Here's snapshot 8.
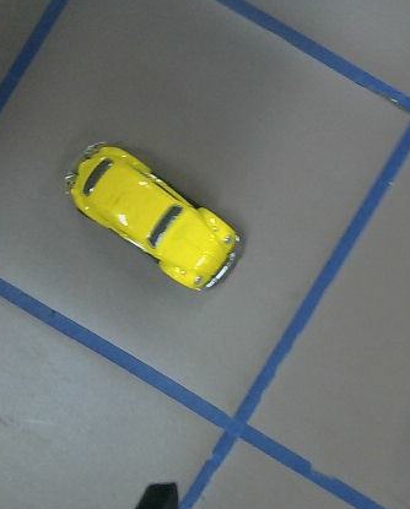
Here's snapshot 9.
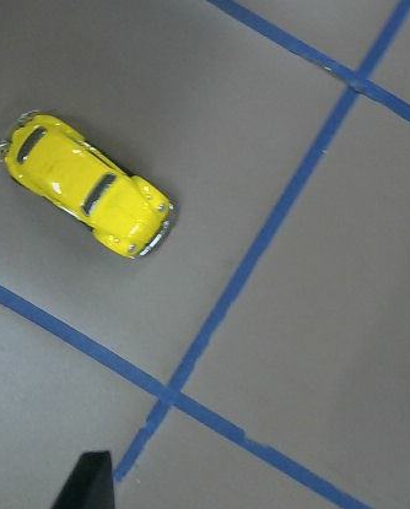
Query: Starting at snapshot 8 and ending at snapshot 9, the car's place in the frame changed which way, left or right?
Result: left
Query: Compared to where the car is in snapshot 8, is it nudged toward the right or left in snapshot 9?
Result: left
